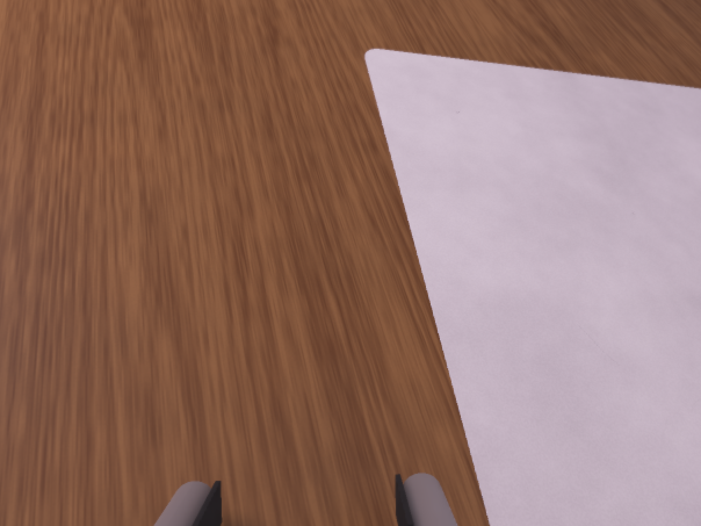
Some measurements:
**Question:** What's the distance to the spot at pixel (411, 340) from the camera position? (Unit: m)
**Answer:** 0.209 meters

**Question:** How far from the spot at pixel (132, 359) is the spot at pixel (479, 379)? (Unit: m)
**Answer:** 0.120 meters

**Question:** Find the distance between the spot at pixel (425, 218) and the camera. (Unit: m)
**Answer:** 0.250 meters

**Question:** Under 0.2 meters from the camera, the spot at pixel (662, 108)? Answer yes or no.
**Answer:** no

